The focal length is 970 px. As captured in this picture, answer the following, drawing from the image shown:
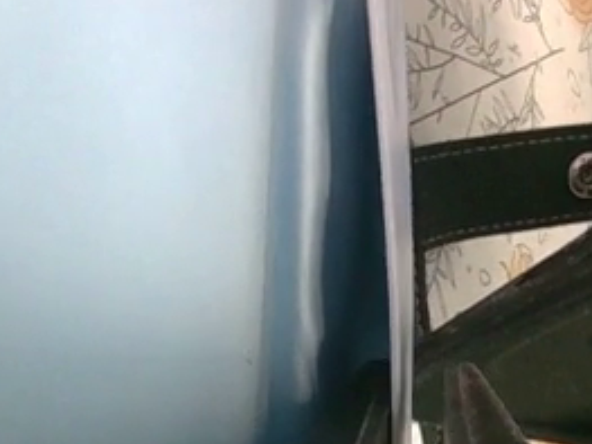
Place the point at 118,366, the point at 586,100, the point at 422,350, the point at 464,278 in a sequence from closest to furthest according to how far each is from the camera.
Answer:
the point at 118,366 → the point at 422,350 → the point at 464,278 → the point at 586,100

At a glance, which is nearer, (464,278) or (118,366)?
(118,366)

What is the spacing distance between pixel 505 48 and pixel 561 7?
1.86 inches

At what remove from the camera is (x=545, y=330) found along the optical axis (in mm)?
161

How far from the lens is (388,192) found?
17.3cm

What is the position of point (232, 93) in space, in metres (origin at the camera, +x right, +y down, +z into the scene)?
(-0.009, -0.019, 0.152)

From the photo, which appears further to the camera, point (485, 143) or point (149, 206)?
point (485, 143)

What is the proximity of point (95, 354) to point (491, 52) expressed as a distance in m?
0.139

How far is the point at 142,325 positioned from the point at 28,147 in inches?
1.11

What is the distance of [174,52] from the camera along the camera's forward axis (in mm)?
145

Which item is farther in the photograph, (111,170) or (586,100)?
(586,100)

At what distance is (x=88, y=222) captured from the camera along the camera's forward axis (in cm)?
13.3

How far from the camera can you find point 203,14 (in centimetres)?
15.0

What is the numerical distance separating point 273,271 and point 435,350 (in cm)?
3.6

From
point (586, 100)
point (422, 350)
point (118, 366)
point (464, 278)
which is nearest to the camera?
point (118, 366)

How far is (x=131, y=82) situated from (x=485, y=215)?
71 mm

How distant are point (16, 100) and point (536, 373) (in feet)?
0.315

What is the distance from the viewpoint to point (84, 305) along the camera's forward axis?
13.2 centimetres

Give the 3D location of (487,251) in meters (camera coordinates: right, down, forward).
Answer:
(0.045, 0.007, 0.223)

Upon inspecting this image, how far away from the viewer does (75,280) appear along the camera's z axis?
0.430 feet

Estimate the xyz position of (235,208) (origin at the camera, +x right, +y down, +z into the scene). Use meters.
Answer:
(-0.009, -0.002, 0.151)

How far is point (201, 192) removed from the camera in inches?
5.76

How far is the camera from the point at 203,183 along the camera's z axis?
0.147 metres
